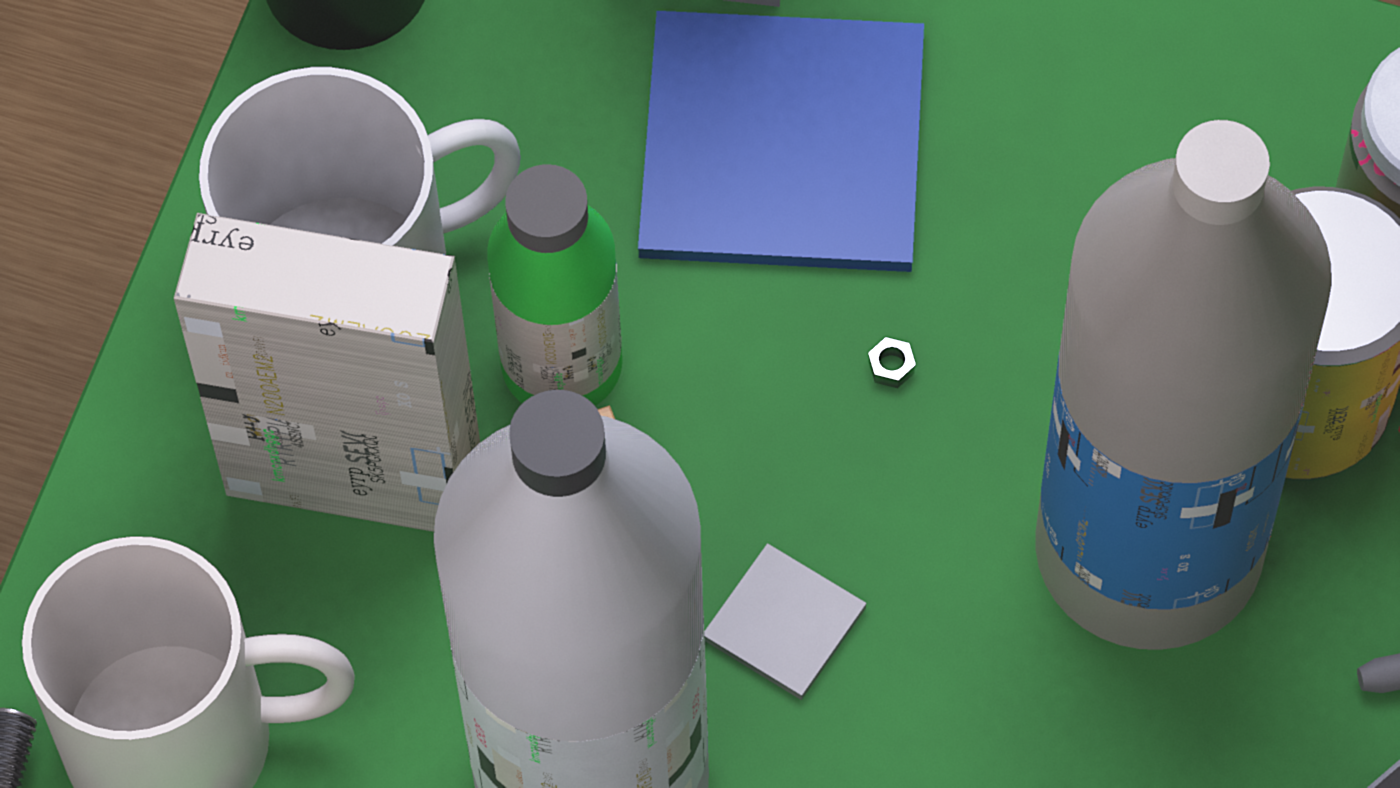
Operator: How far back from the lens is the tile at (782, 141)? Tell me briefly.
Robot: Approximately 1.81 m.
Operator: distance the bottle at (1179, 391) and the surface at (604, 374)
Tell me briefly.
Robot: Approximately 0.31 m.
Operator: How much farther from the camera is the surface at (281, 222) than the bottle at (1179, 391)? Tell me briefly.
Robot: About 0.28 m further away.
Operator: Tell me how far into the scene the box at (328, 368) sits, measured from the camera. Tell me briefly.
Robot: Maybe 1.63 m.
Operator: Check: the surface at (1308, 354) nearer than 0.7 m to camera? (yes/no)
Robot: No.
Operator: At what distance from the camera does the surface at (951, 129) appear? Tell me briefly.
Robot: Maybe 1.82 m.
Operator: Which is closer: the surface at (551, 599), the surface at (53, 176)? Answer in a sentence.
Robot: It looks like the surface at (551, 599) is nearer.
